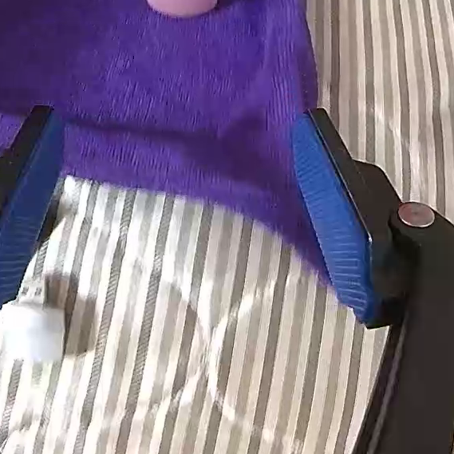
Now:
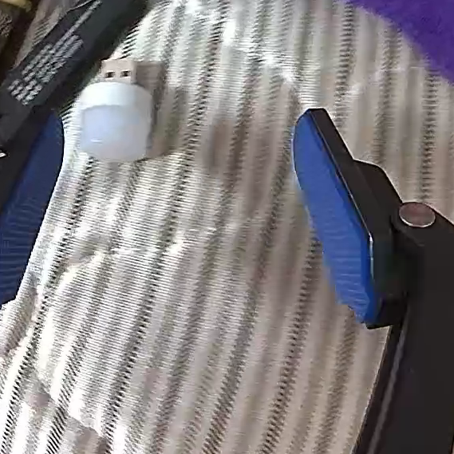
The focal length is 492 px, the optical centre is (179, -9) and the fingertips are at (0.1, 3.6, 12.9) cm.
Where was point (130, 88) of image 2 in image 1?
[44, 307]
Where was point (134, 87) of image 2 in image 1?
[47, 306]
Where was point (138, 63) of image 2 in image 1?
[50, 276]
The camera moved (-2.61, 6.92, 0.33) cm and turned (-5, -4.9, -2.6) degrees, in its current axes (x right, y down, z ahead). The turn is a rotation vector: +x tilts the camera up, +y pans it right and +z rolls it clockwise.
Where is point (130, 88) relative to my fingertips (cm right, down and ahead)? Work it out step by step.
Match in image 1: (44, 307)
Lens distortion: too large to triangulate
Depth by eye: about 15.5 cm
Right of the camera = (x - centre x) * depth / focal length = (130 - 179) * 15.5 / 492 = -1.5 cm
Down from the camera = (y - centre y) * depth / focal length = (88 - (-9)) * 15.5 / 492 = 3.1 cm
Offset = (right, down, depth) - fingertips = (-1.5, 3.1, 15.5) - (0.1, 3.6, 12.9) = (-1.6, -0.5, 2.6) cm
Between the fingers? no
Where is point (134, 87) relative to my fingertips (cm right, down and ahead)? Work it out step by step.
Match in image 1: (47, 306)
Lens distortion: too large to triangulate
Depth by eye: about 15.5 cm
Right of the camera = (x - centre x) * depth / focal length = (134 - 179) * 15.5 / 492 = -1.4 cm
Down from the camera = (y - centre y) * depth / focal length = (87 - (-9)) * 15.5 / 492 = 3.0 cm
Offset = (right, down, depth) - fingertips = (-1.4, 3.0, 15.5) - (0.1, 3.6, 12.9) = (-1.5, -0.6, 2.6) cm
Between the fingers? no
